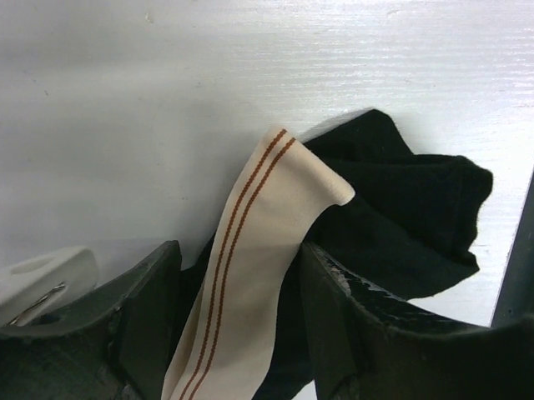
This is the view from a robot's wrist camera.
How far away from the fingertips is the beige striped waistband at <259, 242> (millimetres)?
20 mm
